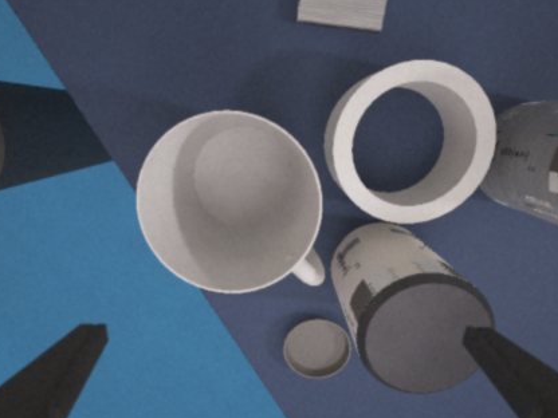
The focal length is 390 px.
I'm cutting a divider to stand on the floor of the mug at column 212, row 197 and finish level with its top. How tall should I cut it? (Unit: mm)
100
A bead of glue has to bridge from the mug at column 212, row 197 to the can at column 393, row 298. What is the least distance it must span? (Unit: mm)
16
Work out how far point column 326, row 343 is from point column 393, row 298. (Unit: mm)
145
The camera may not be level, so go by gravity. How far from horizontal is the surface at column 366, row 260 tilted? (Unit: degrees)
90
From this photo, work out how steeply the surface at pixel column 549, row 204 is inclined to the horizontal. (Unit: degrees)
90
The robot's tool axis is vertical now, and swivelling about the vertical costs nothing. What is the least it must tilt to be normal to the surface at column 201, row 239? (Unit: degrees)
84
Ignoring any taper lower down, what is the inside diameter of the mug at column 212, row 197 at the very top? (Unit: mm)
93
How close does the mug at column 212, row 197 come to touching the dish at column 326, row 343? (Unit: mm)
66
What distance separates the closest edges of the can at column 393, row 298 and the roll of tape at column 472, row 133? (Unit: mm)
11
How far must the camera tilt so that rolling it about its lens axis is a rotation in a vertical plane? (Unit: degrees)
77
